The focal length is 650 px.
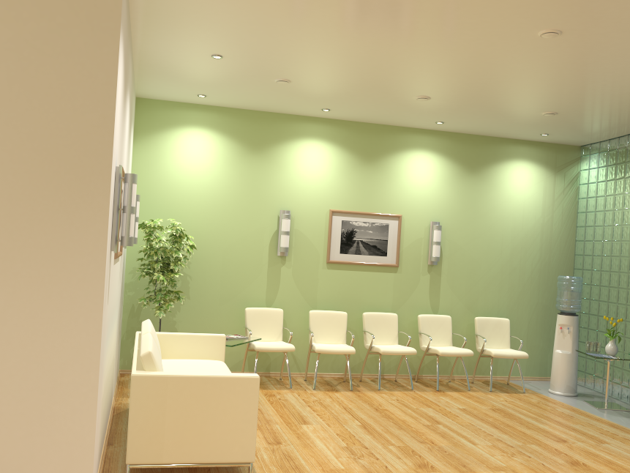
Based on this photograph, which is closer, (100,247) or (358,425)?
(100,247)

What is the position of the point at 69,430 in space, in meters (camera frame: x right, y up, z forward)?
(-1.45, -1.14, 3.76)

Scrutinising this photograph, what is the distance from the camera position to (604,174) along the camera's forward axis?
348 inches

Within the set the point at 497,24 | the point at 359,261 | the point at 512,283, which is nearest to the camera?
the point at 497,24

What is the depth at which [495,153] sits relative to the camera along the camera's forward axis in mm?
9042

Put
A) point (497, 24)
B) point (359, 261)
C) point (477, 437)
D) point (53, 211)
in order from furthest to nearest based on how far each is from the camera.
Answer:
point (359, 261)
point (477, 437)
point (497, 24)
point (53, 211)

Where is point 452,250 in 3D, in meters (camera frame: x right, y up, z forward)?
(1.87, -0.19, 8.87)

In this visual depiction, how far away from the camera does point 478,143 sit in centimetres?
898

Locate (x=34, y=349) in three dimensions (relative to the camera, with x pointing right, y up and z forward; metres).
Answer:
(-1.63, -0.66, 3.72)

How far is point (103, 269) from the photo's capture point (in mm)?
3817

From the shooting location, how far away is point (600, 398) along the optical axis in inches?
324

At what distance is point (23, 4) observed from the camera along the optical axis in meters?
3.71

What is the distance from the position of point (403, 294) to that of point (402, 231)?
840mm

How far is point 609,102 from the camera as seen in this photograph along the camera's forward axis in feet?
22.4

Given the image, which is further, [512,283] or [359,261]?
[512,283]

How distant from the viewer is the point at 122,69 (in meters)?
4.35

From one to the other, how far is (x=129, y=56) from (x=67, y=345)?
8.46 feet

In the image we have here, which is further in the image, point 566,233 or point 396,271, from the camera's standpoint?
point 566,233

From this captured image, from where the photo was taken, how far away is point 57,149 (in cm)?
375

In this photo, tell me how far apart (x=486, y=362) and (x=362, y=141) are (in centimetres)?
349

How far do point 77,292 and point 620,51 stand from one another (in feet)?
14.6

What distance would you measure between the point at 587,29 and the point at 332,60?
6.94 ft

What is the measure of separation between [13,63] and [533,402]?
6.61 meters
